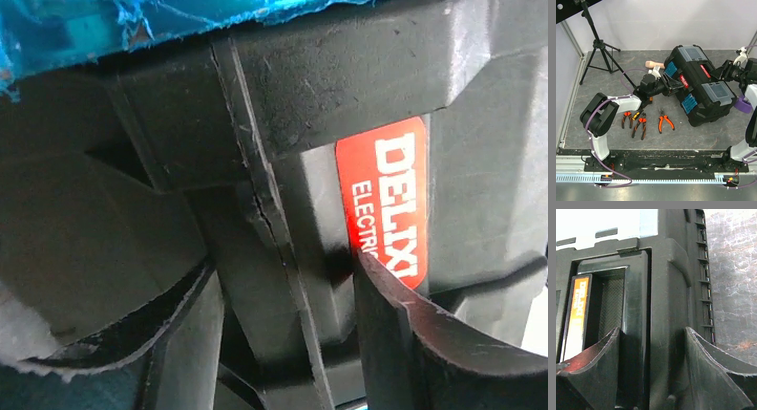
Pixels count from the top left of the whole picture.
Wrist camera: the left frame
sensor-to-red label near column 385, row 201 distance: 13.2 centimetres
the red label near column 385, row 201 offset from gripper (L/R): right 2.8 centimetres
